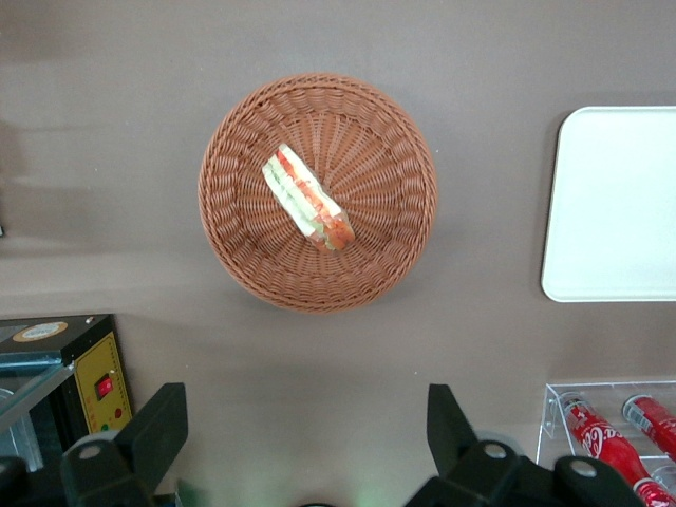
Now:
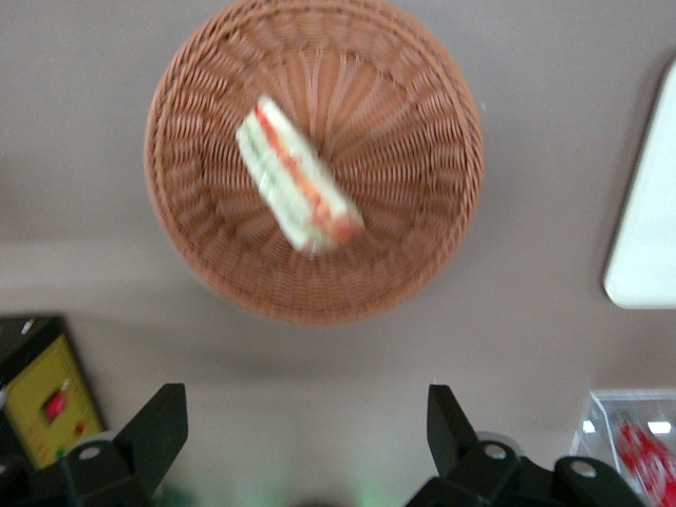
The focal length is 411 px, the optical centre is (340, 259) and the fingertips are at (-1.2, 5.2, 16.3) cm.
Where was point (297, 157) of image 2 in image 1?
[307, 181]
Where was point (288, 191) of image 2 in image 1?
[301, 201]
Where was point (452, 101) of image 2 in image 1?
[412, 145]
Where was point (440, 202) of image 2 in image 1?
[409, 218]
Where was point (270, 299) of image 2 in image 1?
[283, 293]
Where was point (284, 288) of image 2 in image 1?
[293, 287]
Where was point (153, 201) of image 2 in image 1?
[201, 214]
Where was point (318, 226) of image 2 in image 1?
[321, 222]
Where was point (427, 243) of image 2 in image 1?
[401, 249]
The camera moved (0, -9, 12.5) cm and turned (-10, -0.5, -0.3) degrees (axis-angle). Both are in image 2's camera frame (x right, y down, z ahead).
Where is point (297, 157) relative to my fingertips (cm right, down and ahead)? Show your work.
In image 1: (307, 181)
Lens distortion: small
With the camera's turn undone = (307, 181) rotated by (10, 0.5, 0.3) degrees = (310, 103)
Shift in y = 103 - 157 = -54 px
Pixels from centre = 103 - 259 = -156 px
Depth = (focal length * move down - pixels from centre * move ahead) / shift = (411 * (-9) - (-156) * 12.5) / (-54) = (-3699 - (-1950)) / (-54) = -1749 / (-54) = 32.4 cm
Right of the camera = (x - centre x) * depth / focal length = (297 - 340) * 32.4 / 411 = -3.4 cm
Down from the camera = (y - centre y) * depth / focal length = (157 - 259) * 32.4 / 411 = -8.0 cm
Offset = (right, down, depth) - fingertips = (-3.4, -8.0, 32.4) - (-1.2, 5.2, 16.3) = (-2.2, -13.2, 16.1) cm
Between the fingers? no
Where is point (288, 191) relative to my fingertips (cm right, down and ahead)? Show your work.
In image 1: (301, 201)
Lens distortion: small
With the camera's turn undone = (301, 201) rotated by (10, 0.5, 0.3) degrees = (304, 125)
Shift in y = 125 - 191 = -66 px
Pixels from centre = 125 - 259 = -134 px
Depth = (focal length * move down - pixels from centre * move ahead) / shift = (411 * (-9) - (-134) * 12.5) / (-66) = (-3699 - (-1675)) / (-66) = -2024 / (-66) = 30.7 cm
Right of the camera = (x - centre x) * depth / focal length = (288 - 340) * 30.7 / 411 = -3.9 cm
Down from the camera = (y - centre y) * depth / focal length = (191 - 259) * 30.7 / 411 = -5.1 cm
Offset = (right, down, depth) - fingertips = (-3.9, -5.1, 30.7) - (-1.2, 5.2, 16.3) = (-2.7, -10.3, 14.4) cm
Between the fingers? no
